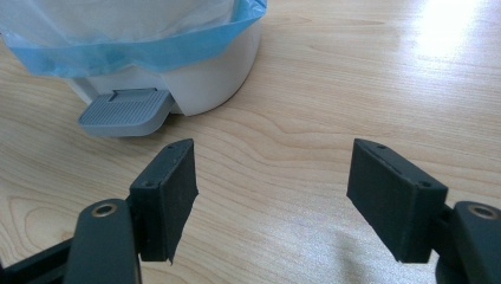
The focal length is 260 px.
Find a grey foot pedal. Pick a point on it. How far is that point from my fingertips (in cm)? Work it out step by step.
Where the fingertips would meet: pixel (270, 156), depth ≈ 11.2 cm
Grey foot pedal: pixel (128, 113), depth ≈ 18.2 cm
Ahead = object depth − fingertip depth = 18.2 − 11.2 = 7.0 cm
Right of the fingertips ≈ -9.5 cm
Down from the fingertips ≈ -2.7 cm
Total distance = √(ahead² + right² + down²) = √(7.0² + (-9.5)² + (-2.7)²) = 12.1 cm
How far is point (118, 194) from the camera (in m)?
0.177
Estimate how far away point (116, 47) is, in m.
0.152
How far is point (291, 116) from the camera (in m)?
0.191
